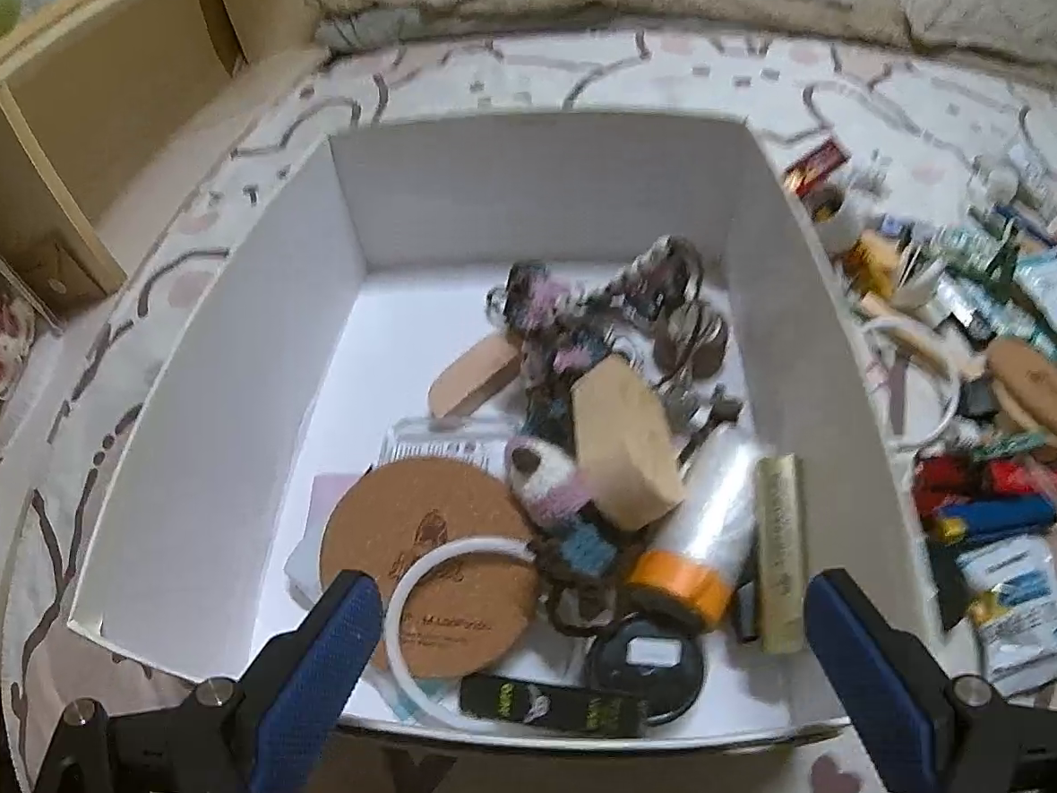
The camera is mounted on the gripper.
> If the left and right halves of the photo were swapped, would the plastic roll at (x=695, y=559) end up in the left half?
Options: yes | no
yes
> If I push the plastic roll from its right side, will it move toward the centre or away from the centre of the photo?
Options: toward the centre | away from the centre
toward the centre
